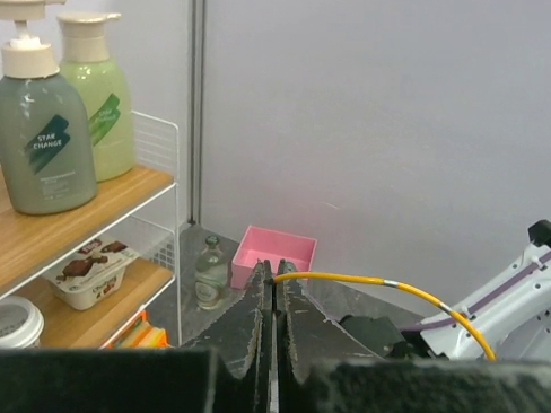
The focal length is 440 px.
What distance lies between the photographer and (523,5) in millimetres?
702

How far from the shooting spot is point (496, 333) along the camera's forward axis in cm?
49.3

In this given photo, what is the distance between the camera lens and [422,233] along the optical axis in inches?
37.39

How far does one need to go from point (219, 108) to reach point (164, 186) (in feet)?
1.743

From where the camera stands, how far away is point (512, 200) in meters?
0.841

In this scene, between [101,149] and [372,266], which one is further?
[372,266]

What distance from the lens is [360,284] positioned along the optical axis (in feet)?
3.429

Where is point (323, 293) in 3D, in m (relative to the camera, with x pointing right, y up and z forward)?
(0.110, -0.200, 1.009)

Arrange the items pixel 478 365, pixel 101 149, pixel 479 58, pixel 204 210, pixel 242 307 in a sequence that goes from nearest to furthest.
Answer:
pixel 478 365 < pixel 242 307 < pixel 101 149 < pixel 479 58 < pixel 204 210

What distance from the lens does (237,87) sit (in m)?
0.995

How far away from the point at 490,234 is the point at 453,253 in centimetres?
8.9

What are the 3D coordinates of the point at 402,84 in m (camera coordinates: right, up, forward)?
(0.240, 0.232, 0.836)

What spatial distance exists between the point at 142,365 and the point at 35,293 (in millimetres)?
621

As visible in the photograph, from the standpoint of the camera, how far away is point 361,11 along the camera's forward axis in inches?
32.00

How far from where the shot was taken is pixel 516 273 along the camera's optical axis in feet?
1.639

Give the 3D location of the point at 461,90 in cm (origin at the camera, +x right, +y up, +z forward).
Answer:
(33.6, 21.0, 79.7)

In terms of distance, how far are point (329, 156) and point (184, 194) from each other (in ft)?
1.336

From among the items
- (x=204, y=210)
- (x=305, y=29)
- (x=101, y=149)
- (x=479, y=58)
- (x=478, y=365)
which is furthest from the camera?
(x=204, y=210)

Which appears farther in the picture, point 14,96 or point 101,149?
point 101,149

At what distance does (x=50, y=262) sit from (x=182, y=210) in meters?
0.762

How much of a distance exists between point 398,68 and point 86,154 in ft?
1.957

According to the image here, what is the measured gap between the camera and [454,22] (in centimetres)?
75.4

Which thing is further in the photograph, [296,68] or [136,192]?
[296,68]
